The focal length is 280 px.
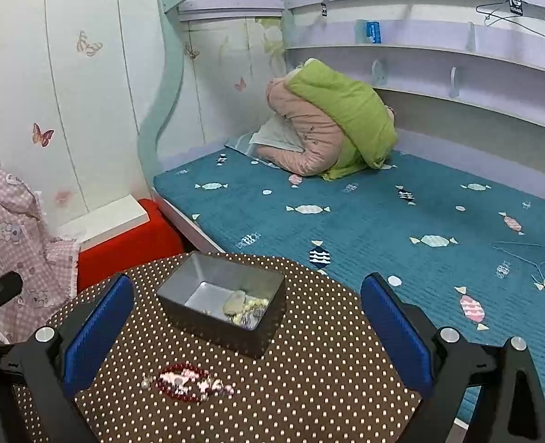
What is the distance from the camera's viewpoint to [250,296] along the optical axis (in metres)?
0.406

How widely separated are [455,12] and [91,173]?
2.081m

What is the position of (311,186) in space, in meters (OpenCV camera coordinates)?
(0.179, -0.158, 1.286)

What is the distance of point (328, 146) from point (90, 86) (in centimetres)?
121.6

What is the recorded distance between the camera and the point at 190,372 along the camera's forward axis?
297mm

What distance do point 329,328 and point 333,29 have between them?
5.760 ft

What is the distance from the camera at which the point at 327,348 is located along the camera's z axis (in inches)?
12.81

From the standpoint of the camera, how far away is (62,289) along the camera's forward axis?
3.218 feet

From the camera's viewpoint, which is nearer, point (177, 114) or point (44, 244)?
point (44, 244)

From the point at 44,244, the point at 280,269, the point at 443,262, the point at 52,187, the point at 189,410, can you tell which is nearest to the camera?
the point at 189,410

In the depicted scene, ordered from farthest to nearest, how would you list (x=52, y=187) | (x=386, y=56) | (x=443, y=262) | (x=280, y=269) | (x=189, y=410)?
(x=386, y=56), (x=52, y=187), (x=443, y=262), (x=280, y=269), (x=189, y=410)

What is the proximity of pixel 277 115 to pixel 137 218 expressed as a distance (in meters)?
0.905

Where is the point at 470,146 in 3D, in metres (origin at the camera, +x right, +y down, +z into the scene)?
(1.048, -0.357, 1.185)

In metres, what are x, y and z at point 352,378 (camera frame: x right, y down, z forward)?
(0.095, 0.183, 0.285)

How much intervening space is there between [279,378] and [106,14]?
5.320 feet

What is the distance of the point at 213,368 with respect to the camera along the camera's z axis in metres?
0.311

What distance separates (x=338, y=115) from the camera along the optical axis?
120.3cm

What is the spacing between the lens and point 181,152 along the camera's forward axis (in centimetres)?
158.4

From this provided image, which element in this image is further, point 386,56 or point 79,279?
point 386,56

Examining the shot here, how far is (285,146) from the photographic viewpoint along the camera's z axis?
1.412m

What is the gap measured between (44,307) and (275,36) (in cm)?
208.9

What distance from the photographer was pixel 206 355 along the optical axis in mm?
328

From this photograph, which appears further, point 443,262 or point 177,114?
point 177,114
